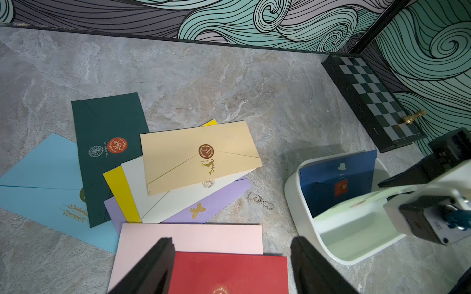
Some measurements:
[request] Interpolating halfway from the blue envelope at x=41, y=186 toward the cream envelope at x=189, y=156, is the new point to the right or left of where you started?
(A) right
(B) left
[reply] A
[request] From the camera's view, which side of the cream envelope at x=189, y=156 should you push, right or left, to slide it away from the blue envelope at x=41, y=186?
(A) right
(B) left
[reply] B
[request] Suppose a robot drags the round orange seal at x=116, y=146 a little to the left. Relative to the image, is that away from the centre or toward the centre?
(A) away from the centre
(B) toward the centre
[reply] A
